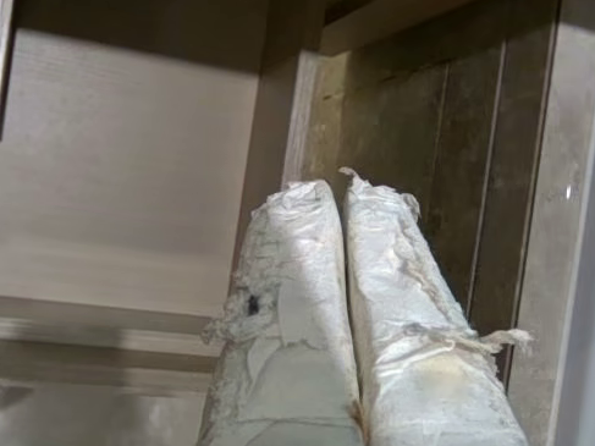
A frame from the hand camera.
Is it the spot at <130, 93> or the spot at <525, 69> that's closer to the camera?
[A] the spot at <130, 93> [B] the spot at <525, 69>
[B]
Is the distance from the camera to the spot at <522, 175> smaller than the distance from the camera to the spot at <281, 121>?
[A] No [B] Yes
[B]
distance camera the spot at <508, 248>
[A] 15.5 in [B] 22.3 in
[B]
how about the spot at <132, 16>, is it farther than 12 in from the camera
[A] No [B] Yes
[B]
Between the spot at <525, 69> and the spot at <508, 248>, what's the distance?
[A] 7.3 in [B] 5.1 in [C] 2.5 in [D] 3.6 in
[B]
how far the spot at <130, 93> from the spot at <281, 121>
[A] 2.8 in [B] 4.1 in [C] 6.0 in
[C]
